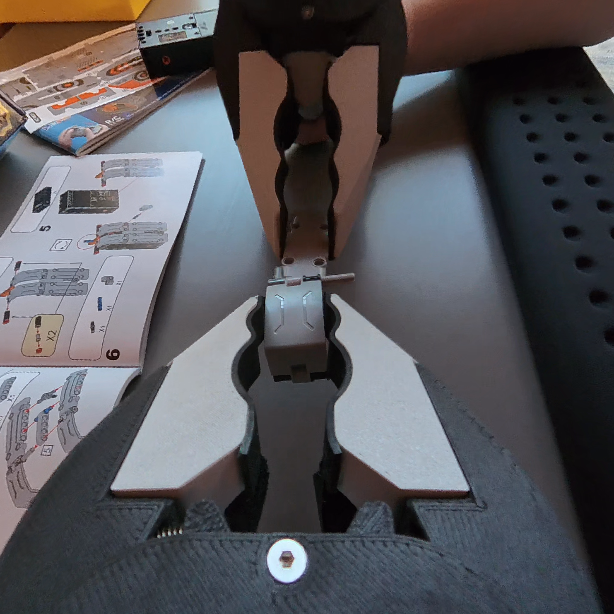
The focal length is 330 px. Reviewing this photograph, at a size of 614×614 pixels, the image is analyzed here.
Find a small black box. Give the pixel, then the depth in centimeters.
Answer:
[179, 43], 31.6 centimeters

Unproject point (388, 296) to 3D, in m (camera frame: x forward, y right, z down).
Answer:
(0.196, 0.047, -0.005)

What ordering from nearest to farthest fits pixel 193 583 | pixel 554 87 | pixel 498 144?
1. pixel 193 583
2. pixel 498 144
3. pixel 554 87

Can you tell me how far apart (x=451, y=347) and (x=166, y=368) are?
0.144 metres

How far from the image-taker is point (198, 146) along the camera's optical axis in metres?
0.277

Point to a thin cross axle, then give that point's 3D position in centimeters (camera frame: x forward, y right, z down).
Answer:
(338, 277), at (17.1, 1.5, -1.4)

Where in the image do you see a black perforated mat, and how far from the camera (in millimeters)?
(596,232), 190 millimeters

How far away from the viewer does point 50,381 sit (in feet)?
0.524

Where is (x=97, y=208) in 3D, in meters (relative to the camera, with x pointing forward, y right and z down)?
(0.240, -0.151, -0.070)

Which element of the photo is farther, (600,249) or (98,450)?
(600,249)

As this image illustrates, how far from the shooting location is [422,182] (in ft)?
0.809

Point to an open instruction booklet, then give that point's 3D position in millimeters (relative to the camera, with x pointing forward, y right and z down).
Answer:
[63, 258], at (210, -156, -30)

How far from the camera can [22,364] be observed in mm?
174

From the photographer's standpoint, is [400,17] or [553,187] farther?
[553,187]

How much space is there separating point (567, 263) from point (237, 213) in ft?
0.644

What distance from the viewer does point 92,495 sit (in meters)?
0.059

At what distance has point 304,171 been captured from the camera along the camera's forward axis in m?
0.257

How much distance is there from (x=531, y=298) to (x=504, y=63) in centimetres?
22.0

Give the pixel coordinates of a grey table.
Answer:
(416,232)

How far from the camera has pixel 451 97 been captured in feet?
0.990

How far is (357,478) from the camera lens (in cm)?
6.7

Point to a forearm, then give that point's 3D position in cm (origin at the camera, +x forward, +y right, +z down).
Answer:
[523, 8], at (25.5, 15.1, -20.7)

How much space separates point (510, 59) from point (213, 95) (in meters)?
0.252
